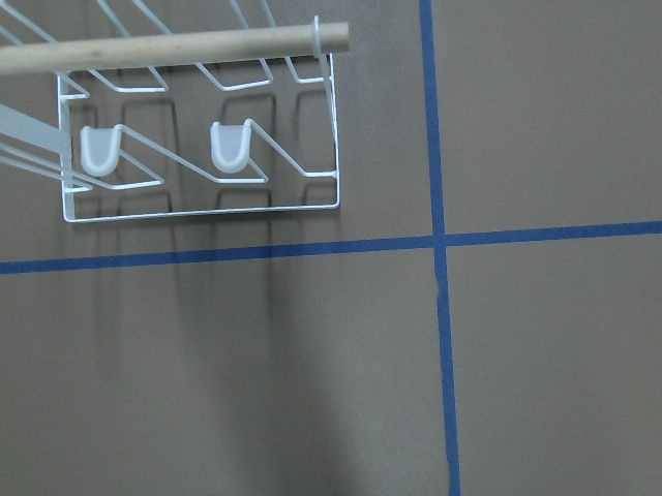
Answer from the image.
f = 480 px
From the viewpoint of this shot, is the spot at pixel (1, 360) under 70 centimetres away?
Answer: yes
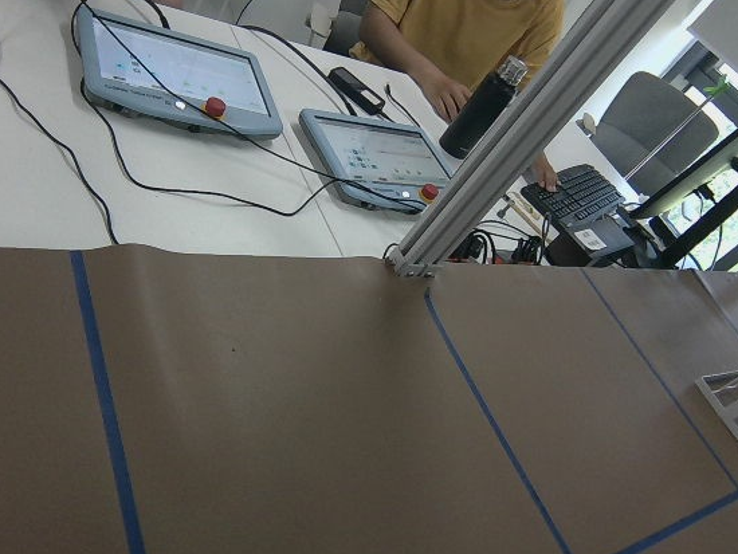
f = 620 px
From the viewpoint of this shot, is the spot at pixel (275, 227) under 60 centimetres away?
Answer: no
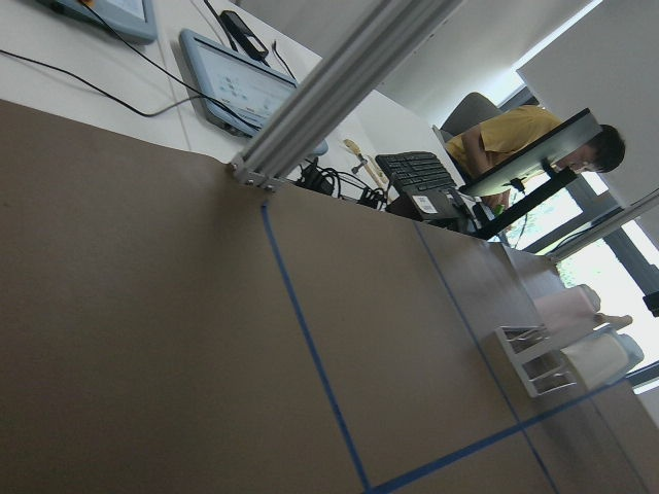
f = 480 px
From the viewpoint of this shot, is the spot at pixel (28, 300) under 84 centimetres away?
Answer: yes
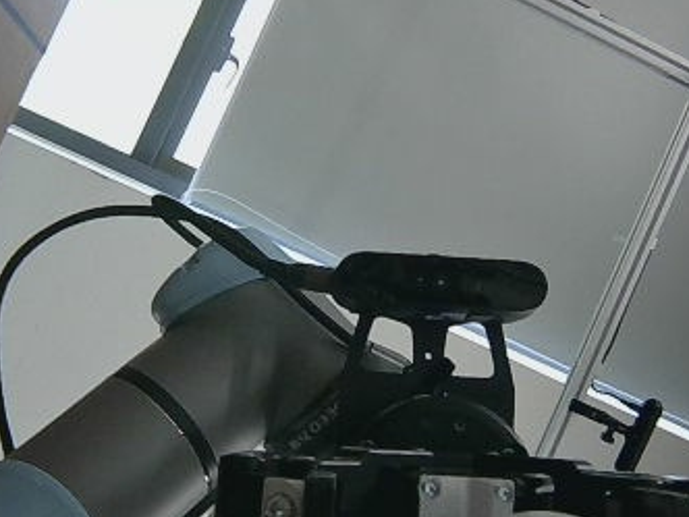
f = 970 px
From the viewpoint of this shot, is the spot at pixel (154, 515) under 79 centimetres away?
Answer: yes
